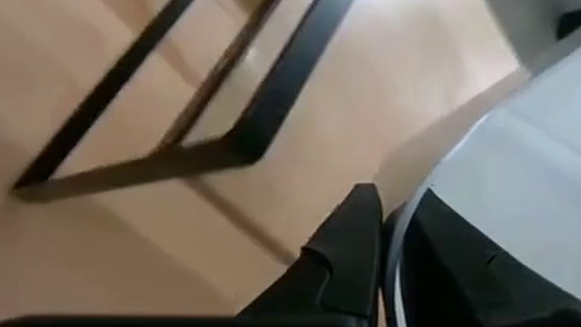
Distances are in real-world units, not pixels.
I'm wondering how far the spot at pixel 334,146 is from the spot at pixel 153,85. No need to be exact. Reply in plain English. That's roughly 6 inches.
I'm wondering how far the spot at pixel 171,200 is from the spot at pixel 308,154. No need to be exact. Reply in plain English. That's roughly 5 inches.
I'm wondering how far the spot at pixel 189,309 is from the spot at pixel 112,85. No need to be exact. Reply in plain English. That's roughly 5 inches.
The spot at pixel 378,172 is further than the spot at pixel 189,309 by how much? No need to be exact. Reply in plain English. 5 inches farther.
Between the spot at pixel 334,146 and the spot at pixel 171,200, which is nearer the lens? Reply in plain English. Pretty sure it's the spot at pixel 171,200.
